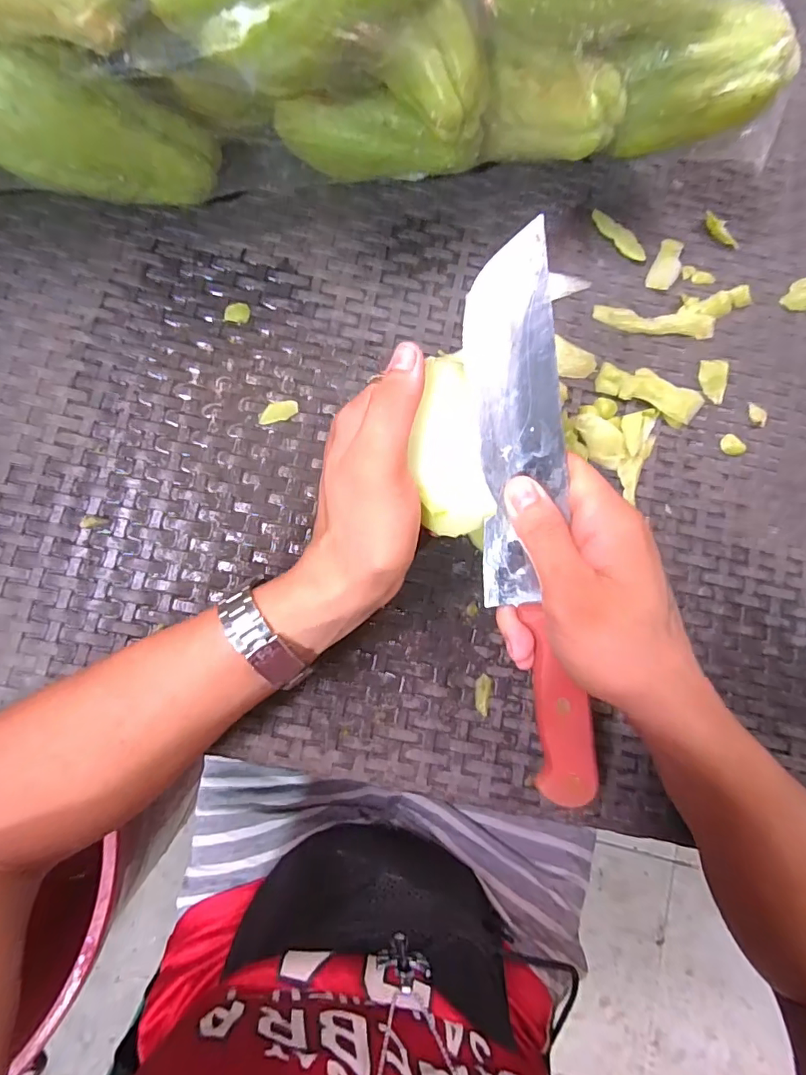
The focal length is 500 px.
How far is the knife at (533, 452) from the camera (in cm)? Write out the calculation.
Edges: (511, 237), (563, 808)
True span across the view ≈ 29.5 cm
Span in pixels = √((563 − 511)² + (808 − 237)²) = 573 px
Distance from the camera = focal length × true span / span in pixels = 500 × 29.5 / 573 = 25.7 cm
